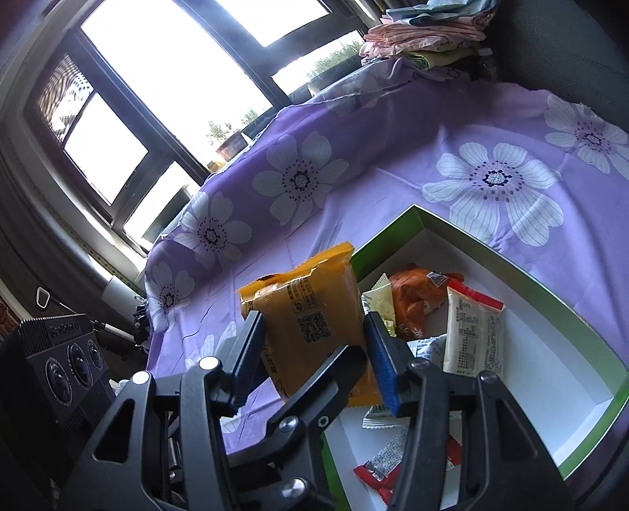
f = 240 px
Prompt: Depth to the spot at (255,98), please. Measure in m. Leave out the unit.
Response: 1.063

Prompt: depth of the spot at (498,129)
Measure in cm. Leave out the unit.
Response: 33.0

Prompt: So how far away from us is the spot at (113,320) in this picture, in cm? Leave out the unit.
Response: 107.7

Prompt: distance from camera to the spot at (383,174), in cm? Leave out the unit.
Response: 44.0

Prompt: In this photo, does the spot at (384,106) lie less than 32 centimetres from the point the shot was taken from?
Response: No

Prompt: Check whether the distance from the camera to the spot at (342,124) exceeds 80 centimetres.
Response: No

